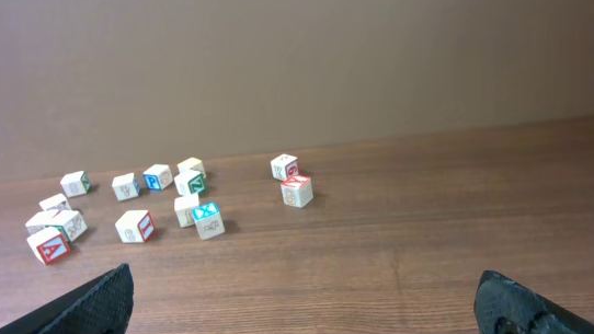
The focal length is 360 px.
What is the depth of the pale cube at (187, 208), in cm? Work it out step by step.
Physical span ~ 3.9 cm
Endpoints: (184, 196), (192, 224)
Apparent span = sqrt((192 - 184)**2 + (224 - 196)**2) = 29 px
Distance from the camera = focal length * physical span / apparent span = 360 * 3.9 / 29 = 48.4 cm
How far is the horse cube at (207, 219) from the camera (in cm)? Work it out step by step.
Physical span ~ 4.0 cm
Endpoints: (203, 205), (213, 236)
Apparent span = sqrt((213 - 203)**2 + (236 - 205)**2) = 33 px
Distance from the camera = focal length * physical span / apparent span = 360 * 4.0 / 33 = 43.6 cm
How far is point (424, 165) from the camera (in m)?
0.52
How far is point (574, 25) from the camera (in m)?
0.54
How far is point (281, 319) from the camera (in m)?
0.31
